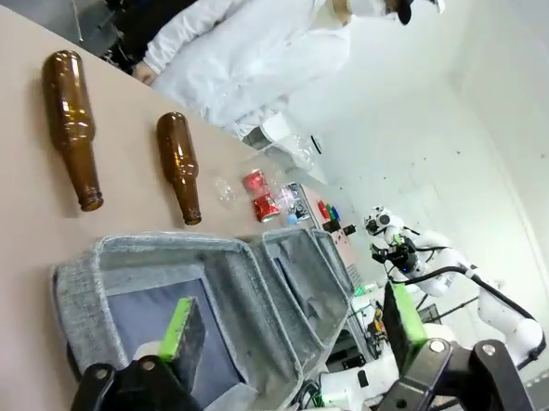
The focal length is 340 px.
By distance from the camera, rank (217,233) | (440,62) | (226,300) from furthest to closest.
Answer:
(440,62), (217,233), (226,300)

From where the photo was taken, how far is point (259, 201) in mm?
789

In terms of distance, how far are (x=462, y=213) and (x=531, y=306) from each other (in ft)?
4.122

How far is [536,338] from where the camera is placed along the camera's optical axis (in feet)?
2.359

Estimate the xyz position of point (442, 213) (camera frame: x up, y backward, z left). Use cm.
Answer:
(-7.7, -295.2, -160.8)

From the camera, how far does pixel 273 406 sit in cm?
36.1

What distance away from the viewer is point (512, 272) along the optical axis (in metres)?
2.669

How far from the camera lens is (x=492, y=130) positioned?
2608mm

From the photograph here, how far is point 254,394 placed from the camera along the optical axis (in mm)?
415

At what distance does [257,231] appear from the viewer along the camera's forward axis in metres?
0.739

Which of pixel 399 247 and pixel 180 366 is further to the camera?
pixel 399 247

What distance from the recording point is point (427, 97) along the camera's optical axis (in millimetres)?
2989

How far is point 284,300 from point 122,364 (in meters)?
0.329

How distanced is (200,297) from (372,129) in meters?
3.089

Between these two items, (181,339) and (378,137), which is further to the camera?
(378,137)

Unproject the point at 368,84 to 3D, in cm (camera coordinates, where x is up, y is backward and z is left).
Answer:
(103.7, -268.6, -80.0)

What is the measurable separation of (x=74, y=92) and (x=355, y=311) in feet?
6.180

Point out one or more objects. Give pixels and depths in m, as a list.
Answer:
- red can [265,207]: 0.789 m
